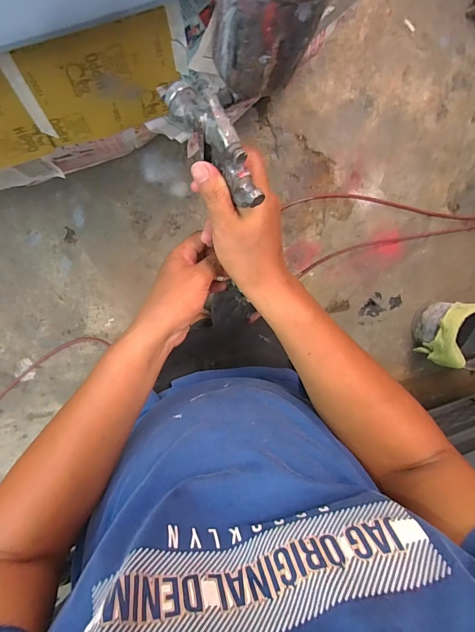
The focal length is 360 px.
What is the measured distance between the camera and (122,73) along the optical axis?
0.484 meters

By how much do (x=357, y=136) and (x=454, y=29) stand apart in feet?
1.761

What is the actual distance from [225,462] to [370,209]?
1383 mm

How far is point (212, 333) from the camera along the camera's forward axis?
0.670 metres

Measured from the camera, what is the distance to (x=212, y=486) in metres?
0.298

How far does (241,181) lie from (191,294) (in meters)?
0.121

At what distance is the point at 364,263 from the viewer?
151.6 cm

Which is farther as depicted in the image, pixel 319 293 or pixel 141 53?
pixel 319 293

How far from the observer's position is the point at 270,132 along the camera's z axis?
1348 millimetres

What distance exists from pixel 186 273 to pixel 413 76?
5.134 ft

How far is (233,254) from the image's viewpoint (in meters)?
0.335

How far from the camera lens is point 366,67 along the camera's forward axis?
1.391 metres

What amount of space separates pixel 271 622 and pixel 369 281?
1.447 metres

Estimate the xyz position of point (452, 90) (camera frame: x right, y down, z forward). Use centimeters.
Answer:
(82.9, -88.3, 146.7)

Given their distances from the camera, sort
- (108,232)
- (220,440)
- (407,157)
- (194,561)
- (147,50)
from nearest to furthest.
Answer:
(194,561) → (220,440) → (147,50) → (108,232) → (407,157)

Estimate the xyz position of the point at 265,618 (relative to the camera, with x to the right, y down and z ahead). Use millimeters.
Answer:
(15, 179, 220)

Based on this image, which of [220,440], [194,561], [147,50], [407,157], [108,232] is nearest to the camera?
[194,561]

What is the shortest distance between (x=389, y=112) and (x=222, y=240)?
1.452 meters

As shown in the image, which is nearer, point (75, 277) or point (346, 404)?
point (346, 404)

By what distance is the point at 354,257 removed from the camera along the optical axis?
1506 mm

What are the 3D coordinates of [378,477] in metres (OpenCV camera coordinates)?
(0.138, 0.161, 0.377)

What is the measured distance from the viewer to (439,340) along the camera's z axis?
1.389m

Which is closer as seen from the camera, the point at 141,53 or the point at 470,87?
the point at 141,53
